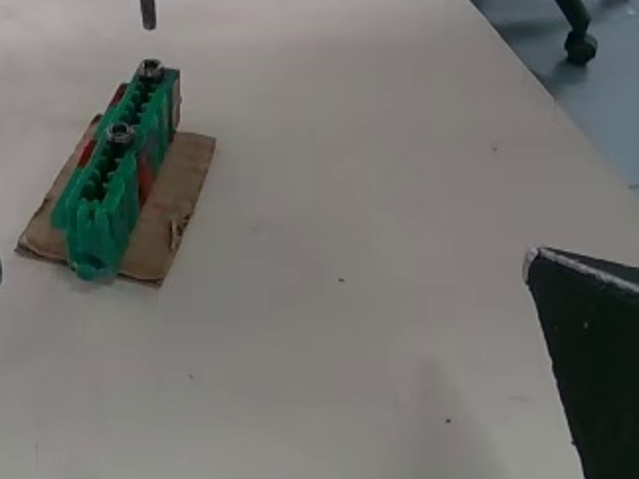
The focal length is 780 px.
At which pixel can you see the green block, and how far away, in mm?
[121,161], 131 mm

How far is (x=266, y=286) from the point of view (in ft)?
0.443

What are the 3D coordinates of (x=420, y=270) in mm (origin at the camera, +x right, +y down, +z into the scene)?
(17, 5, 141)

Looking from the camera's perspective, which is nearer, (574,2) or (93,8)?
(93,8)

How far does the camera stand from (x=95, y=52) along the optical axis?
17.7 centimetres

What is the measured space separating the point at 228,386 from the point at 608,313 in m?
0.057

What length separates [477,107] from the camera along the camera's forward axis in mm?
178

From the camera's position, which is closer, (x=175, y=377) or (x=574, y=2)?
(x=175, y=377)

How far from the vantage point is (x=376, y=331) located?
5.15 inches

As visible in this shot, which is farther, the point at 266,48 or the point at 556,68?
the point at 556,68

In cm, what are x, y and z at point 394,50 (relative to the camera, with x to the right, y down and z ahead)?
(1.8, -4.5, 19.2)

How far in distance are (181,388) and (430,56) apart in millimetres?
109

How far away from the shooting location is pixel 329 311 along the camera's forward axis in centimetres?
13.2

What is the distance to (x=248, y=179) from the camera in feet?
0.504

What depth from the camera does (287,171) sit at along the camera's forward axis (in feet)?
0.513

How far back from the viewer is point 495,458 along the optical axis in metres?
0.117

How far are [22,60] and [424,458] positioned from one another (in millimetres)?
124

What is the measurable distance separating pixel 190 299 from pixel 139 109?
4.2cm
